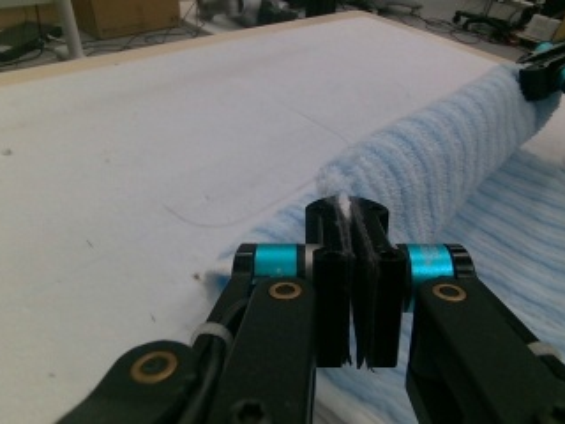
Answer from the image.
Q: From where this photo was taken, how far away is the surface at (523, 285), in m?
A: The surface at (523, 285) sits about 0.195 metres away.
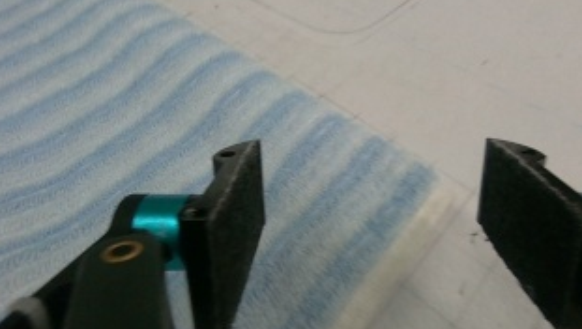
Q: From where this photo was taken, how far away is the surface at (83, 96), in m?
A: The surface at (83, 96) sits about 0.191 metres away.
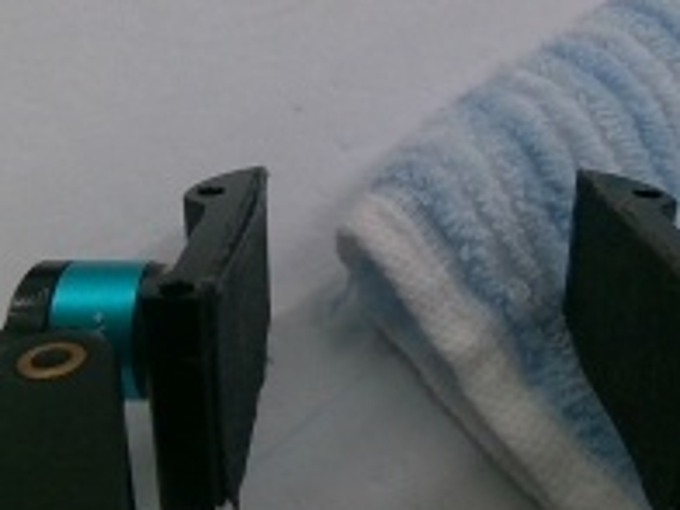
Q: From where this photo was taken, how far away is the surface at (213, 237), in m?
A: The surface at (213, 237) sits about 0.078 metres away.
